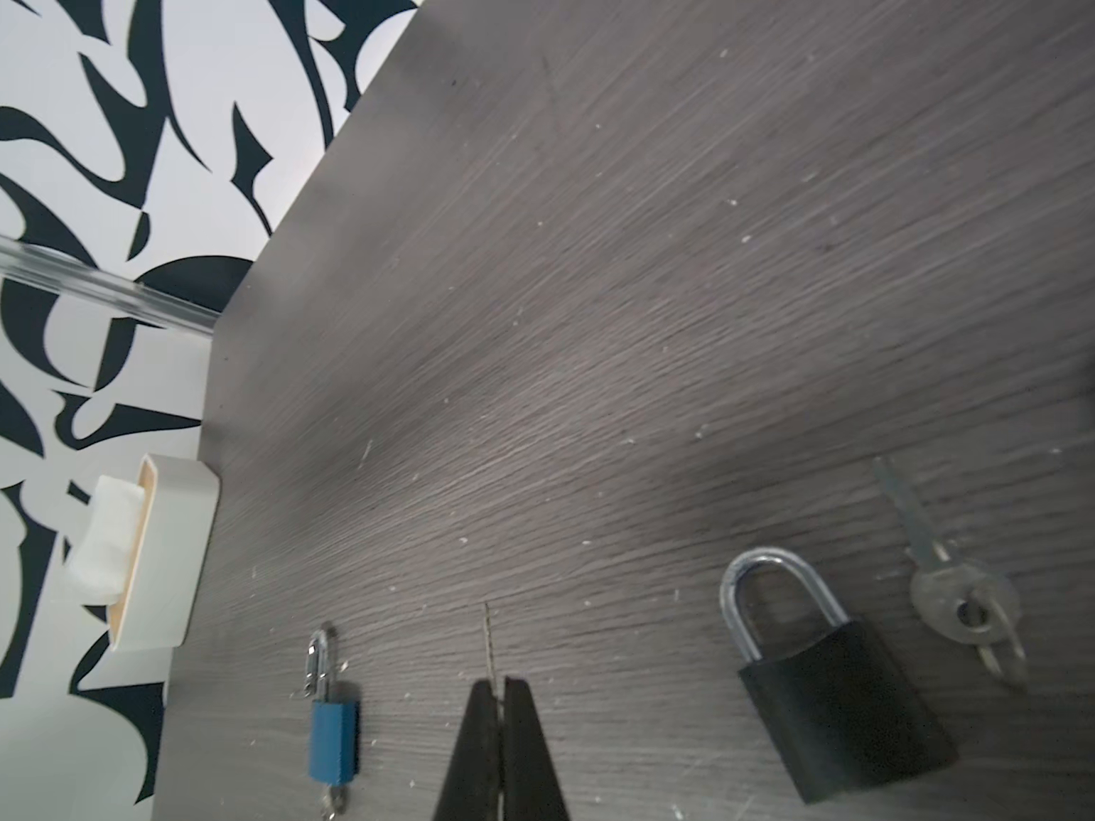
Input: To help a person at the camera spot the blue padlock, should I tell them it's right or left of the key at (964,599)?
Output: left
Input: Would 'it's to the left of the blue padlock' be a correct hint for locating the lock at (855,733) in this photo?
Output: no
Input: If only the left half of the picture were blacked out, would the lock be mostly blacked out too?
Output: no
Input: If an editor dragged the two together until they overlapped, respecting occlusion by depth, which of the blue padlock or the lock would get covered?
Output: the blue padlock
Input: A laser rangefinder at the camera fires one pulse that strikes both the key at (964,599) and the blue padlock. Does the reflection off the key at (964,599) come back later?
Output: no
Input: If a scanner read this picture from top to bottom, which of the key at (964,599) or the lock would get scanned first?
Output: the key
